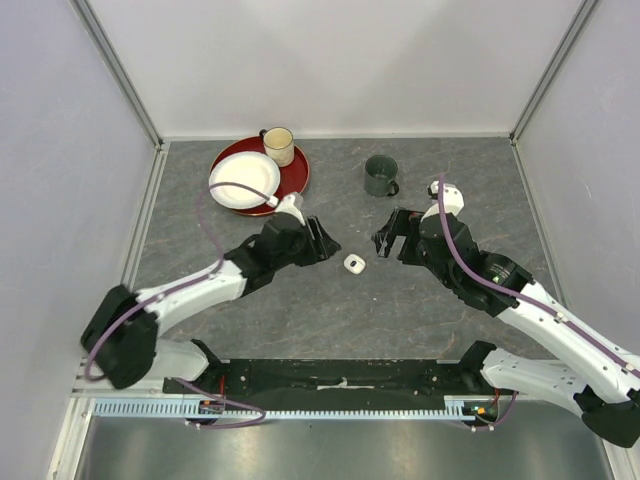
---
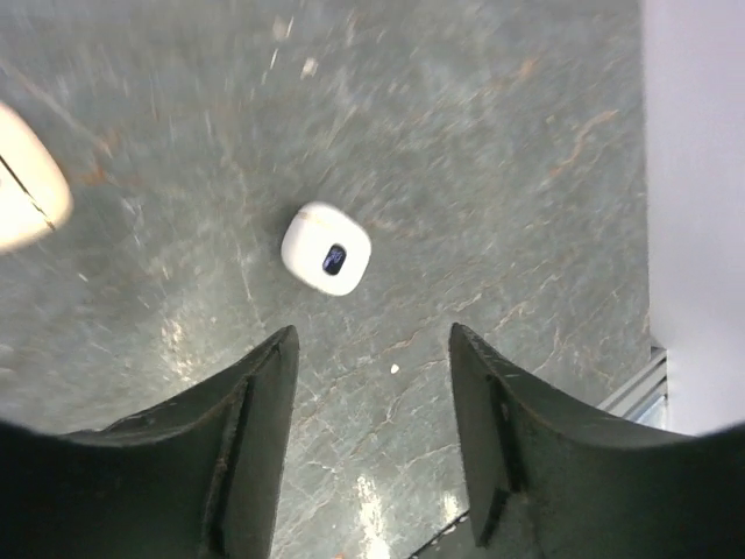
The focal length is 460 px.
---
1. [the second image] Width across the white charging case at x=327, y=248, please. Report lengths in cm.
5.2
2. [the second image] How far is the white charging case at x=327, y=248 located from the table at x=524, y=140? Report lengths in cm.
24.8
